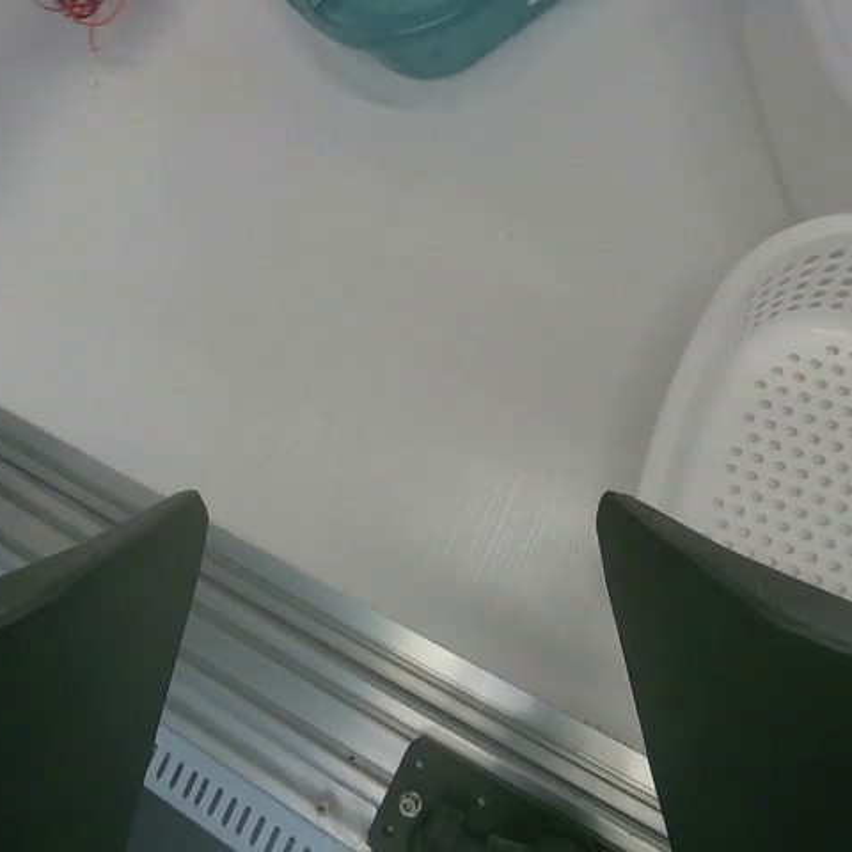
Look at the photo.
How far left or right should I steer the arm to line up with the perforated white basket seen at <812, 439>? -> Right 235 millimetres.
How far ahead of the fingertips, in the direction they point, is the perforated white basket seen at <812, 439>? -> About 166 millimetres.
